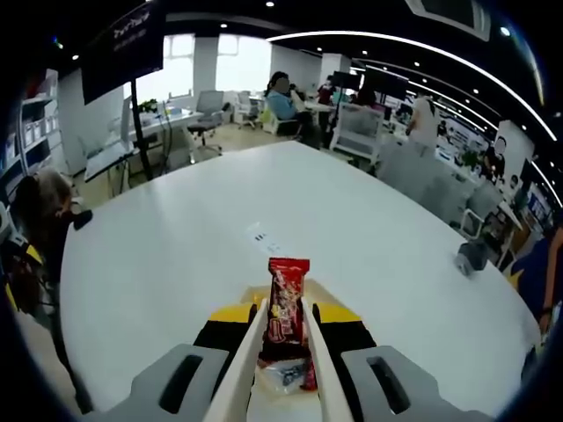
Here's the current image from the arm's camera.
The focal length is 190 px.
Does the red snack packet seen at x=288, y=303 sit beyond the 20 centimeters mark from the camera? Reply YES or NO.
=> NO
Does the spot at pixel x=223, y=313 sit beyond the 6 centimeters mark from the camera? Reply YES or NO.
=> YES
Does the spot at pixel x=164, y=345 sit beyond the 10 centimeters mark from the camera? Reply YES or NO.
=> YES
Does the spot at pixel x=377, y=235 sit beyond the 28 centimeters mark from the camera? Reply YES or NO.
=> YES
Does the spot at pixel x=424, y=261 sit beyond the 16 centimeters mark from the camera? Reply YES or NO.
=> YES
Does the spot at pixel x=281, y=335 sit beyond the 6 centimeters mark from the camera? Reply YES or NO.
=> YES
